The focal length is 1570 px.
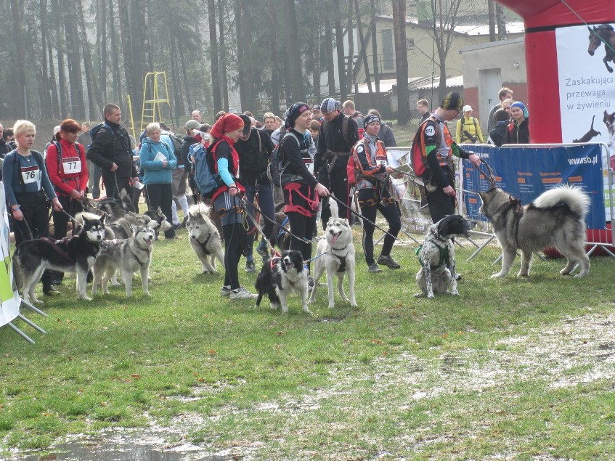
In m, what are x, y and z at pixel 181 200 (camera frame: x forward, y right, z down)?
(33.06, -2.65, -0.63)

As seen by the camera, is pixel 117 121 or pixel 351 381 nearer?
pixel 351 381

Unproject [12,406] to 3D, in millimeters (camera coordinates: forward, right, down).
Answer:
(10538, -1979, 1185)

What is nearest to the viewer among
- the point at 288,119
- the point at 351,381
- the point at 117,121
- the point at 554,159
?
the point at 351,381

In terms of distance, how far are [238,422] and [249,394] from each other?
44.7 inches

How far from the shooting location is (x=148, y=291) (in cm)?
1953

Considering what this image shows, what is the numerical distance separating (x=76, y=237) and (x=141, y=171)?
11227 millimetres

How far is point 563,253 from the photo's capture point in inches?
698

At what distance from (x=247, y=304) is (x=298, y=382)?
595 centimetres

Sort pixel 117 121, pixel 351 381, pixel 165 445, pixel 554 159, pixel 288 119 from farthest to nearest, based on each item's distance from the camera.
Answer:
pixel 117 121 > pixel 554 159 > pixel 288 119 > pixel 351 381 > pixel 165 445

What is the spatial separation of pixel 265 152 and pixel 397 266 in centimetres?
235

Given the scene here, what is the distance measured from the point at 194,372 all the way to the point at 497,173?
387 inches

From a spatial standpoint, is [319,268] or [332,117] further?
[332,117]

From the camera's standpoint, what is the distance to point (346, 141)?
20.9 metres

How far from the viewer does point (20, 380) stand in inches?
470

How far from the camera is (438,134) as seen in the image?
17688 millimetres

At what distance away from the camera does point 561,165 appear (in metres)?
19.3

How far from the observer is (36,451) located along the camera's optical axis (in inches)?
354

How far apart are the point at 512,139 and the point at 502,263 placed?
9028 mm

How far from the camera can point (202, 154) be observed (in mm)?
16938

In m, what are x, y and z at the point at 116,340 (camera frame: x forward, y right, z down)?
(14.30, -1.74, 1.01)

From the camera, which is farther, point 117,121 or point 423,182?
point 117,121

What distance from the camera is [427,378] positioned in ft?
36.2
